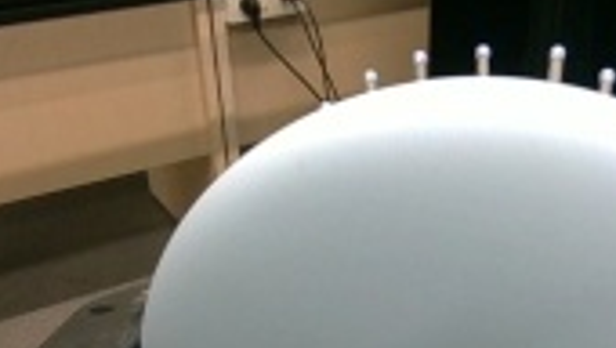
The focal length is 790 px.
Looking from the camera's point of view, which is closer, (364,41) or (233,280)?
(233,280)

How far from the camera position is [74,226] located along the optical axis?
7.077 ft

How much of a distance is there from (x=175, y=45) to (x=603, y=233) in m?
1.62

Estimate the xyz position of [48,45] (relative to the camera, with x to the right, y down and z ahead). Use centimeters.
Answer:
(-46.2, -22.6, 152.1)

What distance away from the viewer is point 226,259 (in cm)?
7.7

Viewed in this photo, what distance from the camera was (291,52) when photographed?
5.660 ft

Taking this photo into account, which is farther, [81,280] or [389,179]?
[81,280]

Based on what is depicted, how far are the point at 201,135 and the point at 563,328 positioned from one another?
1.69 meters

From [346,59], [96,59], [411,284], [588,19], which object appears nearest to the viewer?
[411,284]

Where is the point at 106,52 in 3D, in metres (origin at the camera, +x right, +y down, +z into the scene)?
(-0.374, -0.224, 1.580)

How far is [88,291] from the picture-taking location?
1.86m

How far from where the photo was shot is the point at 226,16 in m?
1.61

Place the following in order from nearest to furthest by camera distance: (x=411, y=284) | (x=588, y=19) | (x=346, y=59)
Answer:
(x=411, y=284) → (x=588, y=19) → (x=346, y=59)

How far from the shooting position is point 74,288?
1.87 metres

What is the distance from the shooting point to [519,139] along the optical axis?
0.07 meters

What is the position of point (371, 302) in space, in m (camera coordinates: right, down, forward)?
(0.006, 0.012, 0.071)

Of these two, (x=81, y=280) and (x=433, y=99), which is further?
(x=81, y=280)

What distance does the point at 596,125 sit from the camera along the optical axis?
0.234ft

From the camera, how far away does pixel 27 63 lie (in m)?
1.51

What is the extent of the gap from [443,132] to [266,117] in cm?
170.0
